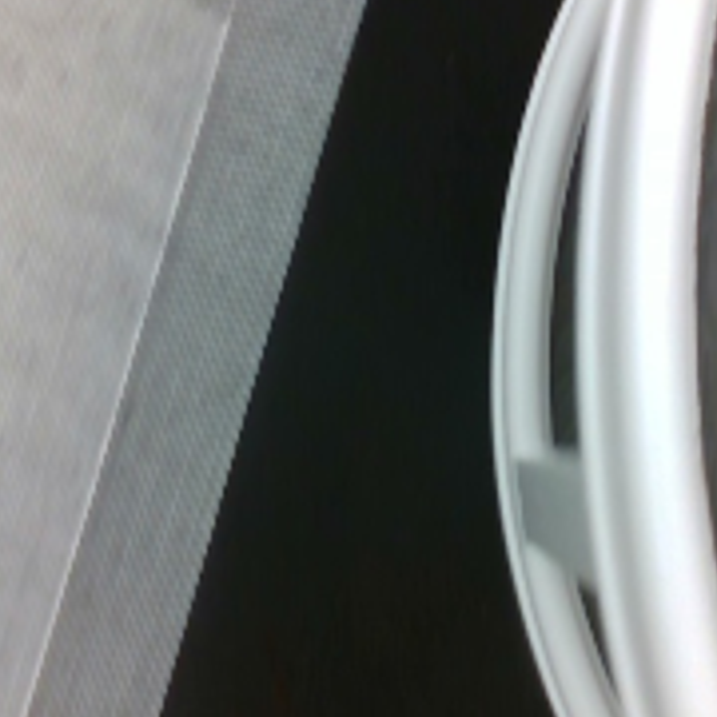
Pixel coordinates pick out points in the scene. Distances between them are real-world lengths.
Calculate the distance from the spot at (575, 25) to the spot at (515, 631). Approximately 14.1 centimetres
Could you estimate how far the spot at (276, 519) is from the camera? Approximately 34.7 centimetres
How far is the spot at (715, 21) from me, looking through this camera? Approximately 18.2 centimetres
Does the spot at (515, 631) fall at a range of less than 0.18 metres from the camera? No
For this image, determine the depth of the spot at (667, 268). Approximately 17.6 centimetres
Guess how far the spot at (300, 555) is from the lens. Approximately 34.6 centimetres
